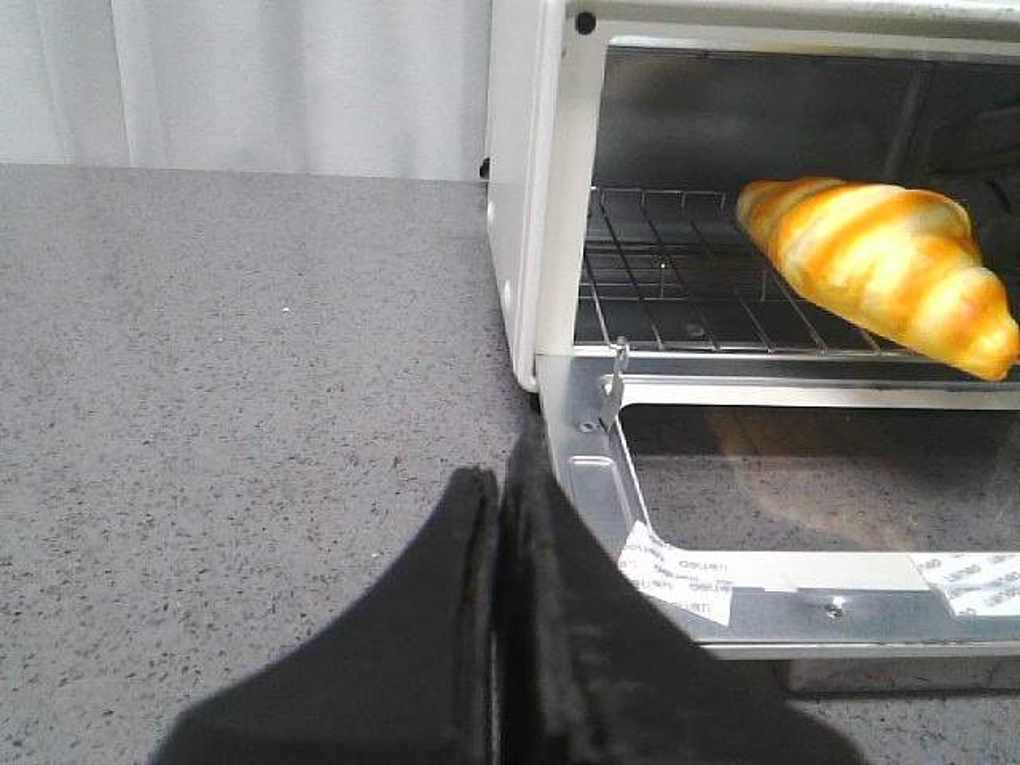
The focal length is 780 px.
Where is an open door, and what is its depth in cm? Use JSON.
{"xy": [765, 564], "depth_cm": 26.8}
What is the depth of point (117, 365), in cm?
41.7
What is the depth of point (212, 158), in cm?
70.0
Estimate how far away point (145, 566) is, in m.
0.297
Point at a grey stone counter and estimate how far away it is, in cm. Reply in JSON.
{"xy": [241, 367], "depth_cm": 42.3}
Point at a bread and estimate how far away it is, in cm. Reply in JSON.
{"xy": [877, 263], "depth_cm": 32.3}
